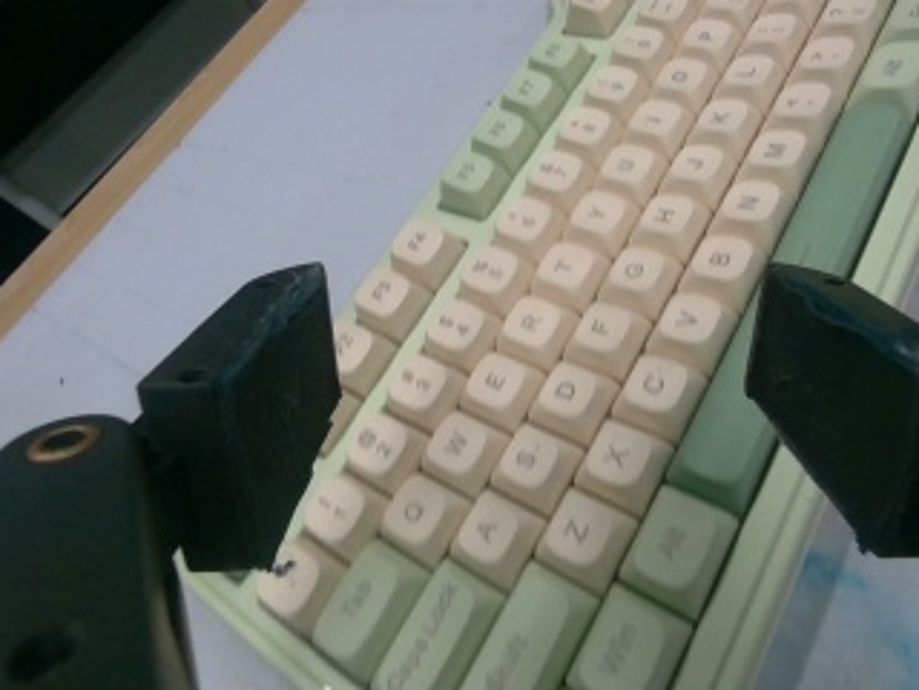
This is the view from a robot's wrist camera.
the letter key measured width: 17 mm.
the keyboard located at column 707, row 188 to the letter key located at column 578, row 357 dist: 60 mm.
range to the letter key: 157 mm.
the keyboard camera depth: 170 mm.
